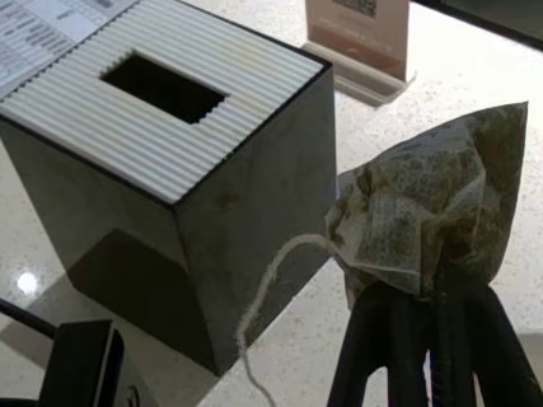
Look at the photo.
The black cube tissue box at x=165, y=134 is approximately 0.166 m in width.
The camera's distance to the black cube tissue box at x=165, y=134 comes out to 0.415 m.
